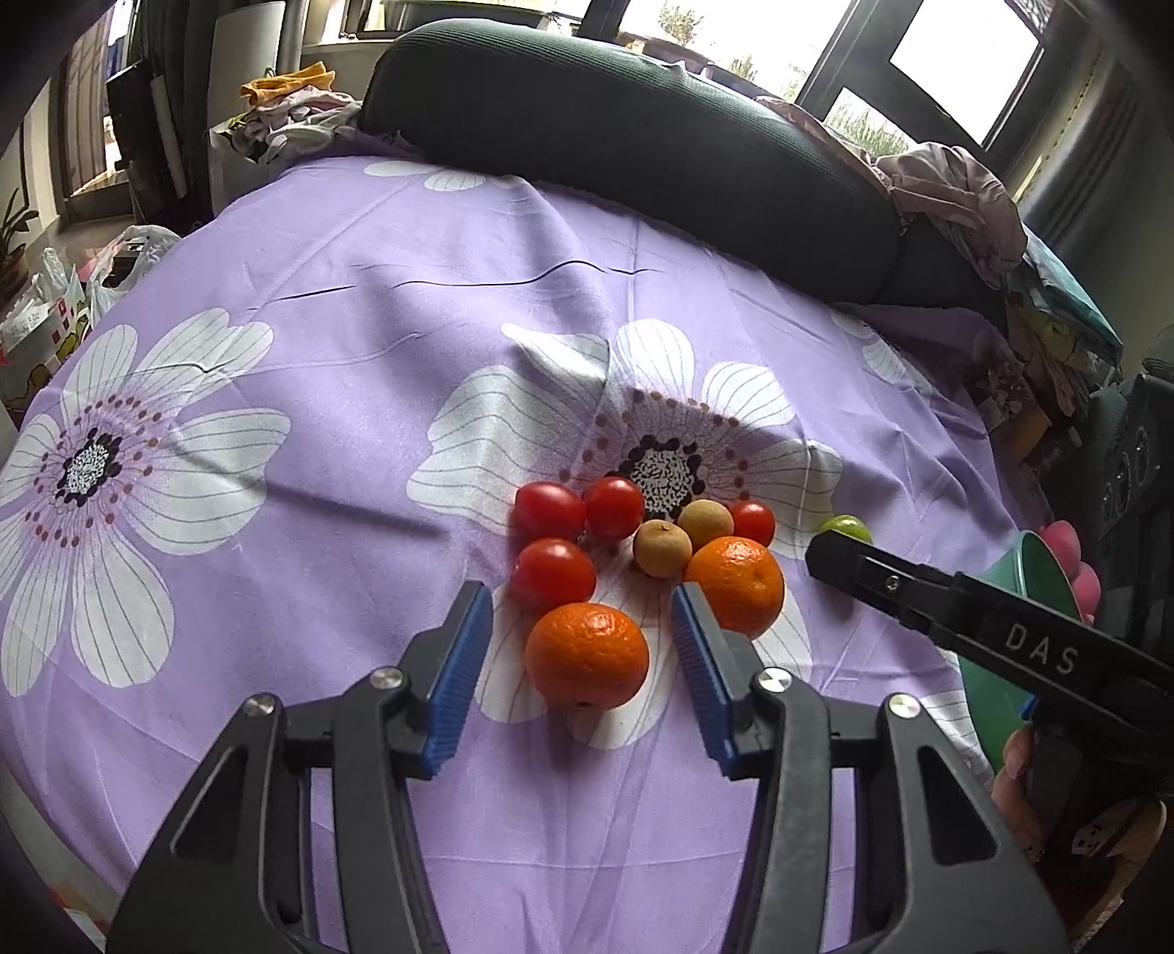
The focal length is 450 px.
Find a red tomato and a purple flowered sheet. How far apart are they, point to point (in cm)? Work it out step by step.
Red tomato: at (552, 574), depth ≈ 16.0 cm
Purple flowered sheet: at (266, 475), depth ≈ 15.9 cm
Difference in the image plane ≈ 13.1 cm
Depth difference = 16.0 - 15.9 = 0.1 cm
Straight-line distance = √(difference in the image plane² + depth difference²) = √(13.1² + 0.1²) = 13.1 cm
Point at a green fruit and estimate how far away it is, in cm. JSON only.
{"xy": [850, 525], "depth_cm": 22.2}
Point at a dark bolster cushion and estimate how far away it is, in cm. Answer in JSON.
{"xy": [605, 120], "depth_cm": 39.7}
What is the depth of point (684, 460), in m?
0.23
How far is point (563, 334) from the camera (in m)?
0.26
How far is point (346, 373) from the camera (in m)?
0.20
